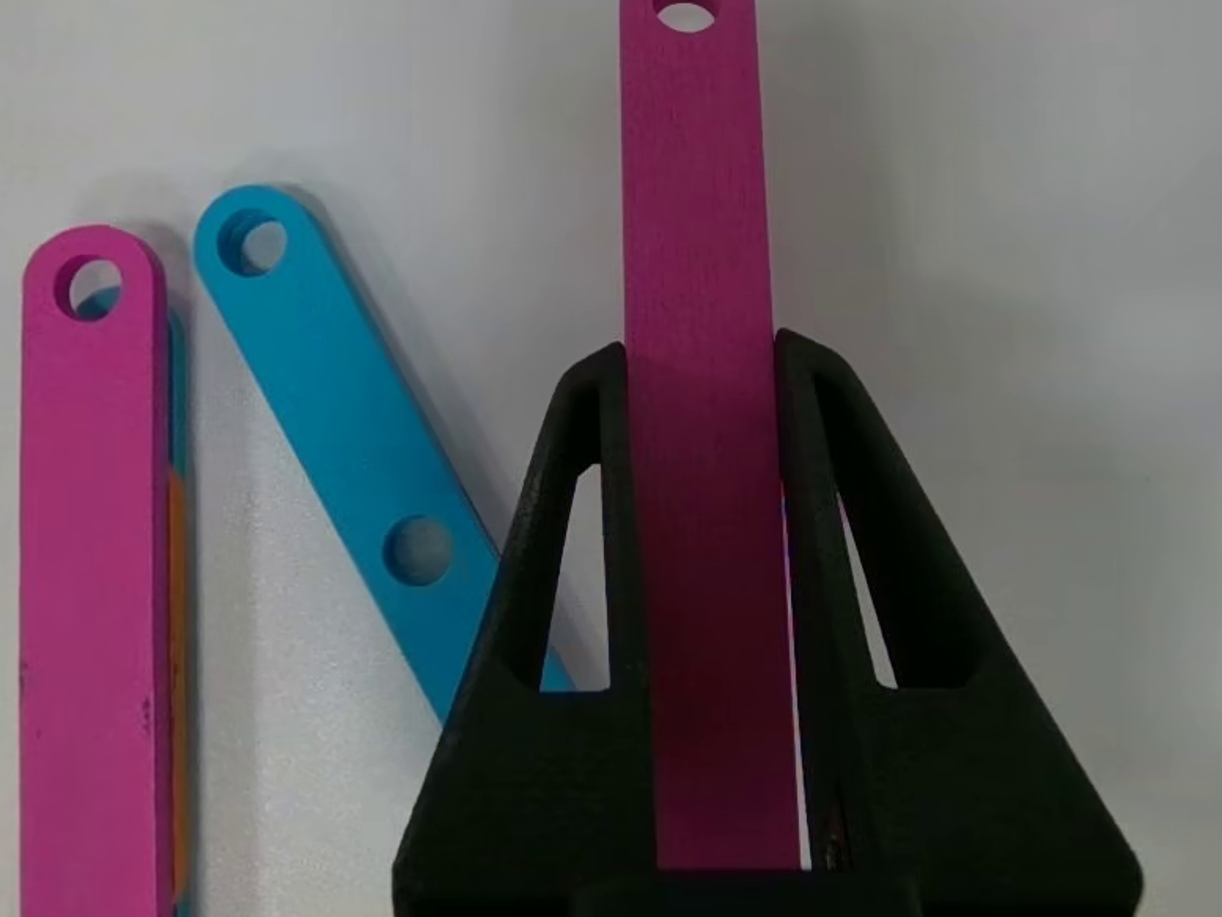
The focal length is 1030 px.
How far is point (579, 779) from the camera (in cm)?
7.9
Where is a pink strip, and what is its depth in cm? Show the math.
Location: (92, 373)
Edges: (20, 593), (165, 592)
Apparent size = √((165 - 20)² + (593 - 592)²) = 145 px
Actual size ≈ 2.0 cm
Depth = focal length × actual size / apparent size = 1030 × 2.0 / 145 = 14.2 cm
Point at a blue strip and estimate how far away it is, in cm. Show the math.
Location: (294, 315)
Edges: (306, 470), (419, 409)
Apparent size = √((419 - 306)² + (470 - 409)²) = 128 px
Actual size ≈ 1.8 cm
Depth = focal length × actual size / apparent size = 1030 × 1.8 / 128 = 14.5 cm
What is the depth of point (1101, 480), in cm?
14.4
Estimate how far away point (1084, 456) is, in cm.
14.4
